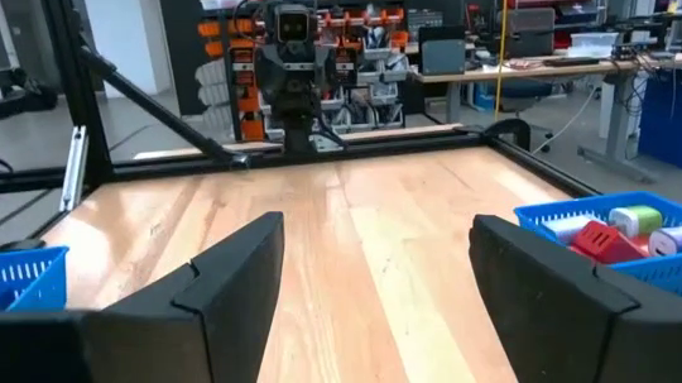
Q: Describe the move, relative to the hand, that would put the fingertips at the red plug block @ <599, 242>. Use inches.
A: right: 8.4 inches / down: 5.2 inches / forward: 8.0 inches
